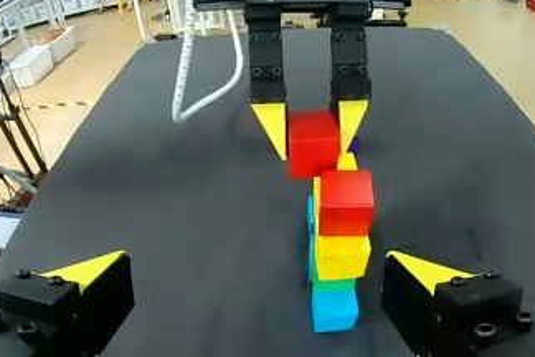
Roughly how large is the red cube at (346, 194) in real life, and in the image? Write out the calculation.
True size: about 3.8 cm
Opposite edges: (346, 171), (346, 235)
Size in pixels = 235 - 171 = 64 px
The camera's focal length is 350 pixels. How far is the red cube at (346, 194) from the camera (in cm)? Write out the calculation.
Depth = focal length * true size / size in pixels = 350 * 3.8 / 64 = 20.8 cm
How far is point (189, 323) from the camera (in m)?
0.245
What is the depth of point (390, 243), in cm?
29.2
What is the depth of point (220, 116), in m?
0.476
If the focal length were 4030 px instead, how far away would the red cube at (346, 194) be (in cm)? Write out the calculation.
Depth = focal length * true size / size in pixels = 4030 * 3.8 / 64 = 239.3 cm
